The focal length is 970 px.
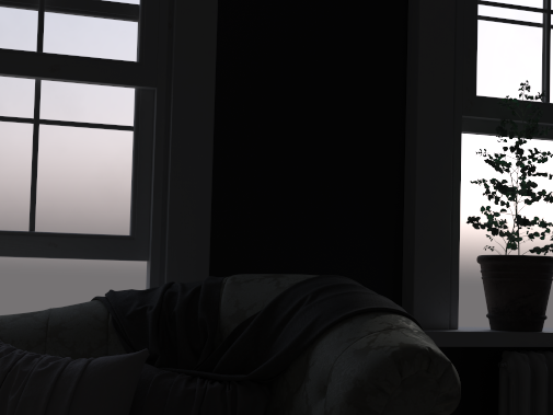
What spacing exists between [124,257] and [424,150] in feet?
4.64

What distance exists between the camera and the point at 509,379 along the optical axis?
4.28 meters

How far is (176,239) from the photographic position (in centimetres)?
404

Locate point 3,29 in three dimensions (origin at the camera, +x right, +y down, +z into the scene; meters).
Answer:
(-1.08, -0.71, 3.96)

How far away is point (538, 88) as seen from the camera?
4621 mm

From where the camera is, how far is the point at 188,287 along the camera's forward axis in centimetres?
354

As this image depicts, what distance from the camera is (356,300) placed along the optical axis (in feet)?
10.1

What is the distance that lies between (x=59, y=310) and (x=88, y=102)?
3.25ft

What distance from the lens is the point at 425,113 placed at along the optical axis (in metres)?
4.39

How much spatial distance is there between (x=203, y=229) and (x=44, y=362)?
113 cm

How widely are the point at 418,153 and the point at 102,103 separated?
55.2 inches

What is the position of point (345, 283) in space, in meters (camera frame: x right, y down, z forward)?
(0.23, 0.25, 3.22)

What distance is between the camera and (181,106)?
4.08 m

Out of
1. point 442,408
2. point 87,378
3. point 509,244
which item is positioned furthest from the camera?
point 509,244

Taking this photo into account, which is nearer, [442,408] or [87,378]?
[442,408]

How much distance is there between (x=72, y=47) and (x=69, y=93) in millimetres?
187

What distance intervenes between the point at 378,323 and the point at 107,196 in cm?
160

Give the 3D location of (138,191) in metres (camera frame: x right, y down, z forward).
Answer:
(-0.57, -0.07, 4.09)

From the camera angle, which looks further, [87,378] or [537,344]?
[537,344]

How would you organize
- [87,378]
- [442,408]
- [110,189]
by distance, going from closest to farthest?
[442,408] → [87,378] → [110,189]

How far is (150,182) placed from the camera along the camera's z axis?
4106 mm

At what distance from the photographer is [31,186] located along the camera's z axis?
13.1ft
